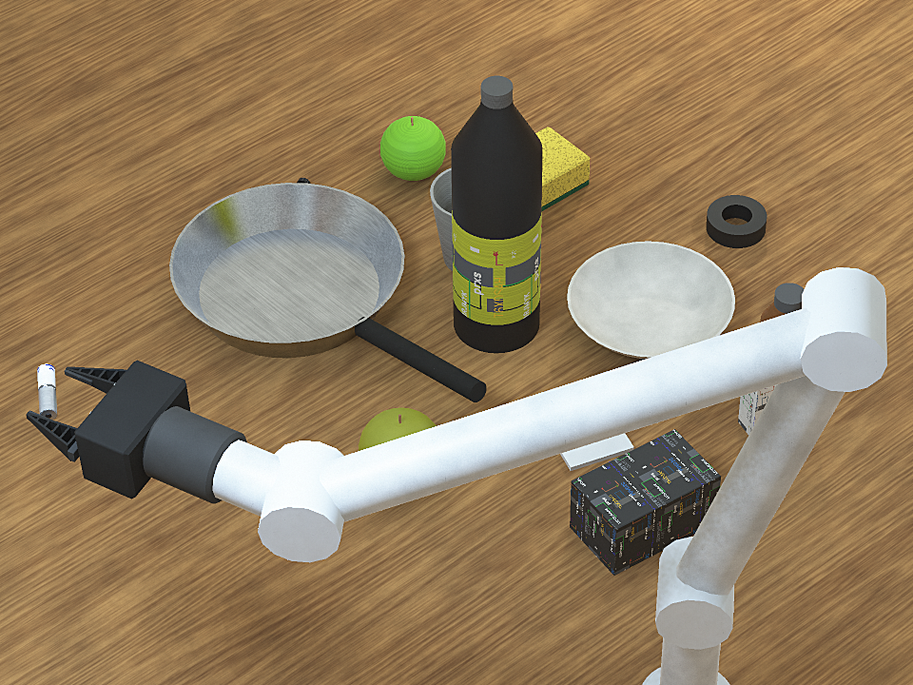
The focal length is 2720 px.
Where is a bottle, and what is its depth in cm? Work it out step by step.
Location: (496, 225)
Opposite edges: (452, 214), (541, 214)
Size in the image = 541 - 452 = 89 px
Real size ~ 8.7 cm
Distance = focal length * real size / size in the image = 2720 * 8.7 / 89 = 265.9 cm
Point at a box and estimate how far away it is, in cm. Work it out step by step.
Location: (642, 501)
Opposite edges: (578, 535), (712, 468)
Size in the image = sqrt((712 - 578)**2 + (535 - 468)**2) = 150 px
Real size ~ 14.1 cm
Distance = focal length * real size / size in the image = 2720 * 14.1 / 150 = 255.7 cm
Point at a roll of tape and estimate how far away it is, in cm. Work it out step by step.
Location: (733, 231)
Opposite edges: (707, 221), (766, 221)
Size in the image = 766 - 707 = 59 px
Real size ~ 6.2 cm
Distance = focal length * real size / size in the image = 2720 * 6.2 / 59 = 285.8 cm
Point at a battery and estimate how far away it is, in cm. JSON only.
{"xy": [47, 391], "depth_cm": 219.0}
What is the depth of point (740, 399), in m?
2.649
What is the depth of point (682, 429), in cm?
266.6
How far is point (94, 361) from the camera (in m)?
2.742
